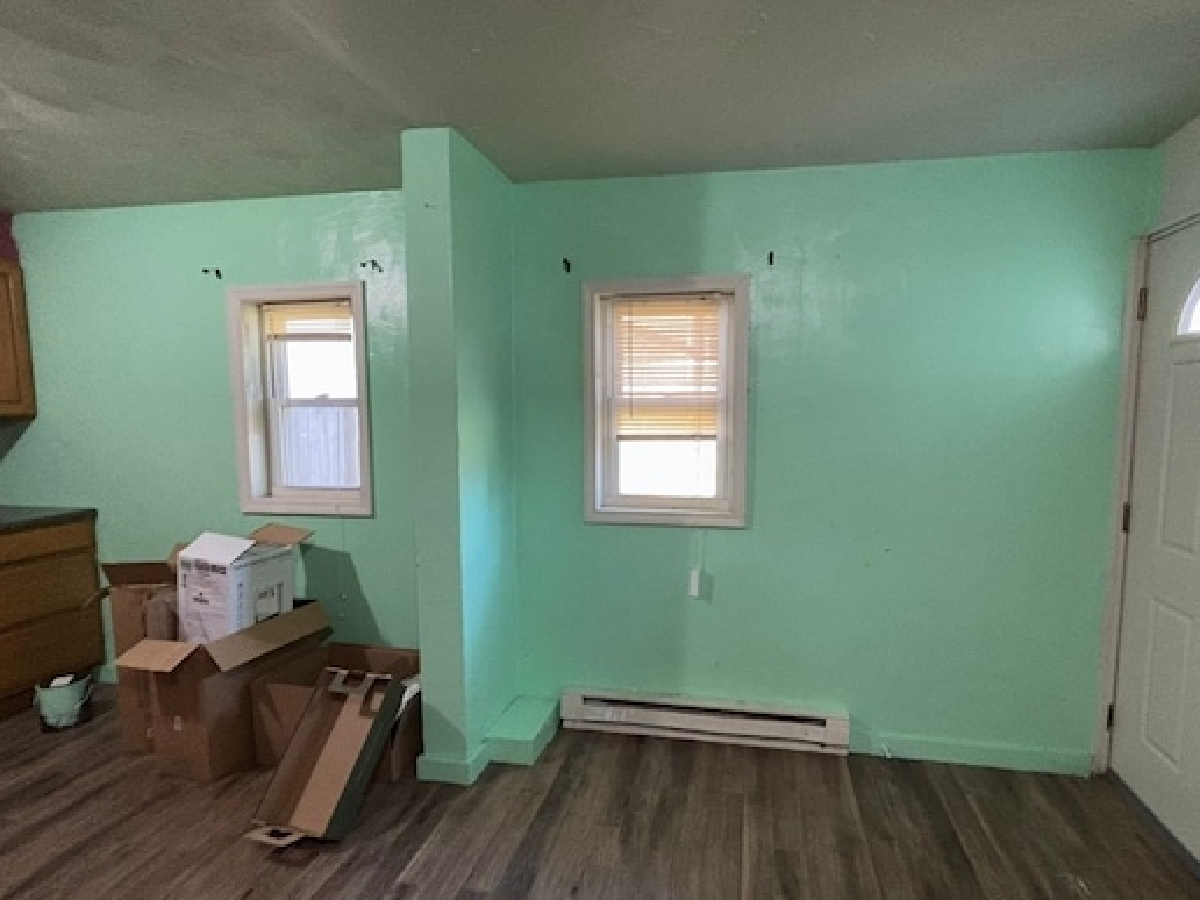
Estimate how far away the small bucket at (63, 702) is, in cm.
275.2
